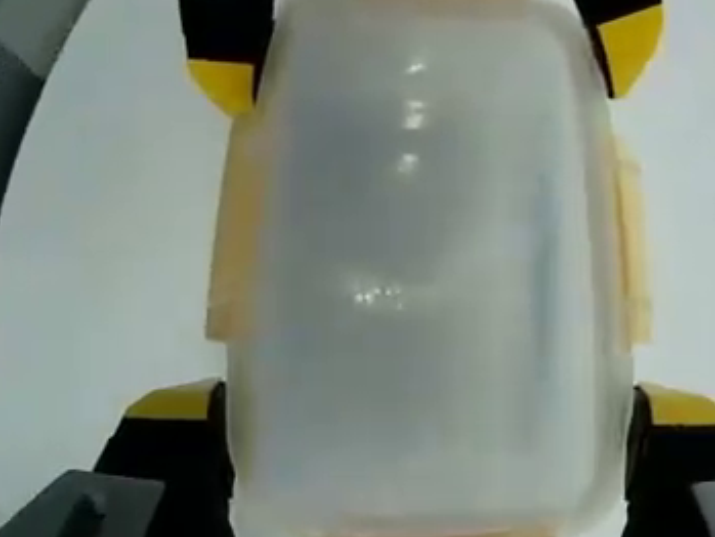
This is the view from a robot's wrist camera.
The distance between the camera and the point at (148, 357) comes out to 18.2 centimeters.
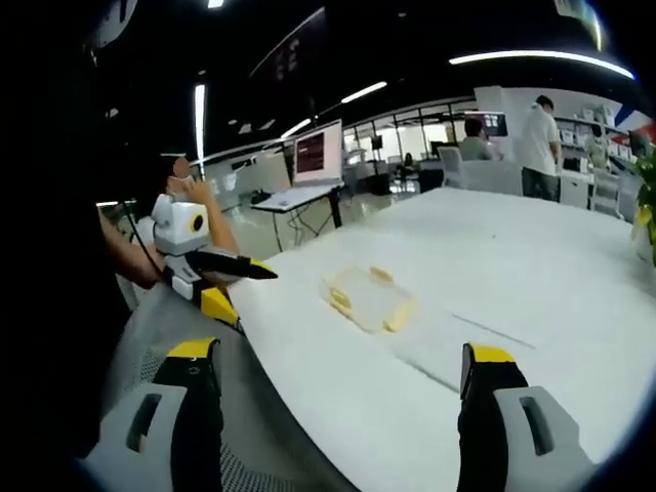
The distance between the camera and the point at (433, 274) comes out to 40.3 centimeters.
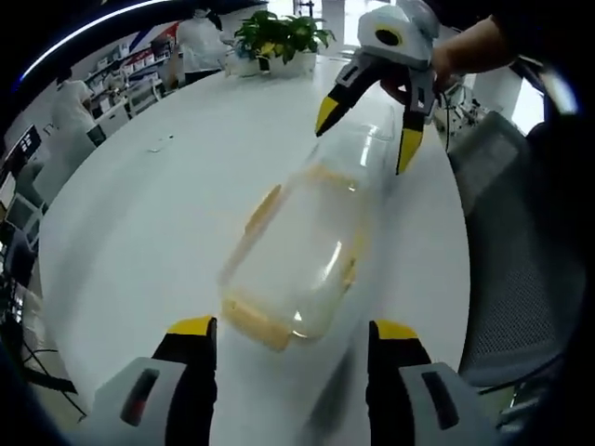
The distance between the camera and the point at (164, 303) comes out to 15.9 centimeters.
